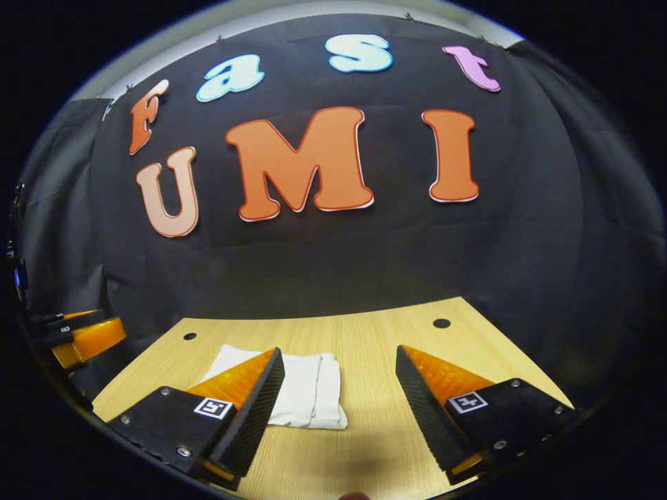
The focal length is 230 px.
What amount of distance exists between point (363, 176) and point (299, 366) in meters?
0.53

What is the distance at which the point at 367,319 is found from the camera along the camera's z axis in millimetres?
652

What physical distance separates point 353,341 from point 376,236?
0.32 meters

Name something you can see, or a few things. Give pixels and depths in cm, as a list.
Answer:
- black cloth wall (317, 264): 61.5 cm

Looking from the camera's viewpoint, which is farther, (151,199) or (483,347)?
(151,199)

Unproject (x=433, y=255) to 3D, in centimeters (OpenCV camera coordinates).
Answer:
(29.7, 1.9, 61.2)

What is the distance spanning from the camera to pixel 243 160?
1.575ft

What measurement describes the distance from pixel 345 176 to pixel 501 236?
0.55m

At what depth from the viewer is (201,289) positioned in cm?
65.0

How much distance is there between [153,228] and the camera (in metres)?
0.55

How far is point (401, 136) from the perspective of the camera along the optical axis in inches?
18.45

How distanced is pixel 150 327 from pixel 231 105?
987 mm

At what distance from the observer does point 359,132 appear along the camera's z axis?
0.46 metres

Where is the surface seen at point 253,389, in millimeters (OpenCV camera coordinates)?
(-41, 81, 87)

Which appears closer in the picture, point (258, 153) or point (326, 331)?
point (258, 153)

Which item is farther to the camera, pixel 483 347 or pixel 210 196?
pixel 210 196

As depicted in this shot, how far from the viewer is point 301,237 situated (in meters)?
0.58

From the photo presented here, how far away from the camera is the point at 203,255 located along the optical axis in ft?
1.95
